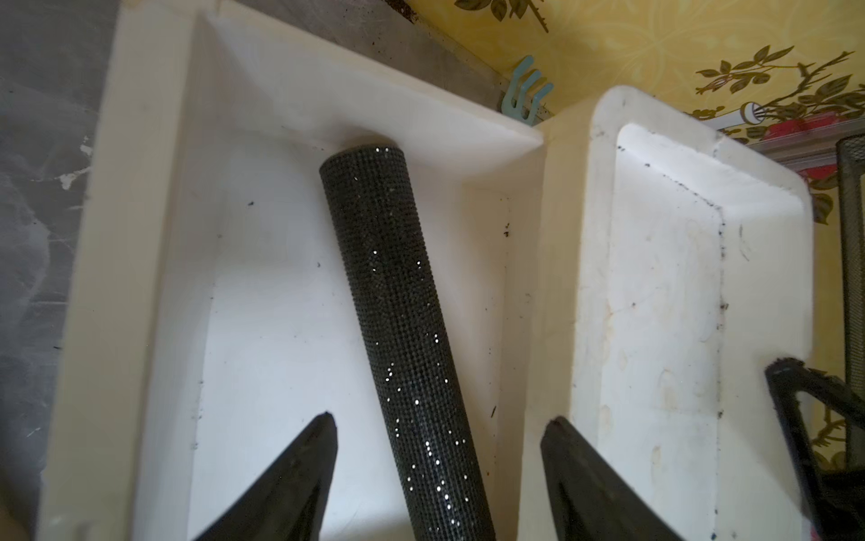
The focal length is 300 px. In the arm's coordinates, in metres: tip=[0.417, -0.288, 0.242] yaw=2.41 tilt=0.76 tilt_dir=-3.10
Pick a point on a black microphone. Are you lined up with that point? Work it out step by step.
Black microphone: pixel (398, 300)
Going straight down, the gripper lands at: (379, 390)
Gap right in the picture ≈ 0.005 m
Gap up in the picture ≈ 0.037 m
Picture right, in the arm's axes = (cos(yaw), sin(yaw)) = (cos(2.41), sin(2.41)) = (-0.744, 0.668)
Picture up, in the arm's axes = (-sin(yaw), cos(yaw)) = (-0.668, -0.744)
Move = gap right * picture right + gap up * picture up = 0.005 * (-0.744, 0.668) + 0.037 * (-0.668, -0.744) = (-0.028, -0.024) m
New position = tip + move = (0.417, -0.288) + (-0.028, -0.024) = (0.389, -0.312) m
Length of the move = sqrt((-0.028)^2 + (-0.024)^2) = 0.037 m
Lined up (within 0.02 m)? 0.037 >= 0.02, so no
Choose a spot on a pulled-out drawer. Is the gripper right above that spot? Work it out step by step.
Pulled-out drawer: pixel (140, 235)
Going straight down, the gripper lands at: (379, 390)
Gap right in the picture ≈ -0.072 m
Gap up in the picture ≈ 0.056 m
Picture right, in the arm's axes = (cos(yaw), sin(yaw)) = (cos(2.41), sin(2.41)) = (-0.744, 0.668)
Picture up, in the arm's axes = (-sin(yaw), cos(yaw)) = (-0.668, -0.744)
Move = gap right * picture right + gap up * picture up = -0.072 * (-0.744, 0.668) + 0.056 * (-0.668, -0.744) = (0.016, -0.090) m
New position = tip + move = (0.417, -0.288) + (0.016, -0.090) = (0.433, -0.378) m
Length of the move = sqrt(0.016^2 + (-0.090)^2) = 0.091 m
Lined up (within 0.02 m)? 0.091 >= 0.02, so no
